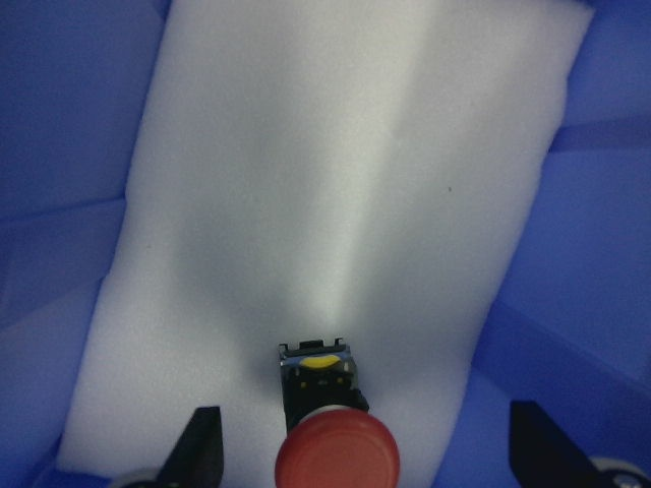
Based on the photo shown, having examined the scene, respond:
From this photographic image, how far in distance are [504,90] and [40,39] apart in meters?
0.176

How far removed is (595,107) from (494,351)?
0.112 m

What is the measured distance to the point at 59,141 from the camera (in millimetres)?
128

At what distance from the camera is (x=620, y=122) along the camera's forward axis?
178 millimetres

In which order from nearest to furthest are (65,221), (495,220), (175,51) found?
(65,221), (175,51), (495,220)

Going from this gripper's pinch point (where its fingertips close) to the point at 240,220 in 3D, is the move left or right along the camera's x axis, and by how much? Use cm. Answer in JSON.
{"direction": "left", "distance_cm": 4.9}

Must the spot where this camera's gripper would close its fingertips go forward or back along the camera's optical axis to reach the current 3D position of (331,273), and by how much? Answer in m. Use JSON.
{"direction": "forward", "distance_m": 0.051}

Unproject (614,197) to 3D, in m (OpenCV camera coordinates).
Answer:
(0.104, -0.017, 0.171)

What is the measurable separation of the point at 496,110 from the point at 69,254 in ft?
0.586

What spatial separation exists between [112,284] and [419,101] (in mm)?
152

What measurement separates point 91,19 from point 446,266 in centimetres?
16.5

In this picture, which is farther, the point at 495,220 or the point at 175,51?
the point at 495,220

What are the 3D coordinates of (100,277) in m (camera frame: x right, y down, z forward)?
(-0.090, 0.013, 0.187)

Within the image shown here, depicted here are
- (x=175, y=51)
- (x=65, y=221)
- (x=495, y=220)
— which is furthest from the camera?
(x=495, y=220)

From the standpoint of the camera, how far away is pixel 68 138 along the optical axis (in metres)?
0.132

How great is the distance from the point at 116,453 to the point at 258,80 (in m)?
0.173

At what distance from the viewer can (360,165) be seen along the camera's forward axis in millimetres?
205

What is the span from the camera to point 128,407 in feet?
0.679

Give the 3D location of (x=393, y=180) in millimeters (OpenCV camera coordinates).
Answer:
(29, -28, 208)

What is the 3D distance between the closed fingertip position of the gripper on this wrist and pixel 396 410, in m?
0.071

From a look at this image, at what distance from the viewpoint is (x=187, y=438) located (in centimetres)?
12.4

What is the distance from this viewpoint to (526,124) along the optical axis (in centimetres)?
21.1

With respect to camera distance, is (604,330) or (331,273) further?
(331,273)

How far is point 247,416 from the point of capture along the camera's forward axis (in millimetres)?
215

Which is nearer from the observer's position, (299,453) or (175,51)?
(299,453)

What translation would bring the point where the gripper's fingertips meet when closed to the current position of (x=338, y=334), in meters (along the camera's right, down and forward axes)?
(-0.007, -0.016, 0.055)

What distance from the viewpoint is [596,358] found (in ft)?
0.525
